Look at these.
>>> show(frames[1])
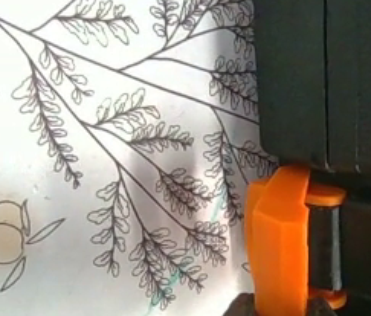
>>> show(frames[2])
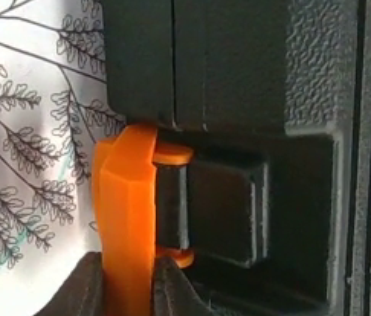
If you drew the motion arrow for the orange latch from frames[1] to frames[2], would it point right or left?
Left
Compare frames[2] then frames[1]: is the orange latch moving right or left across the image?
Right
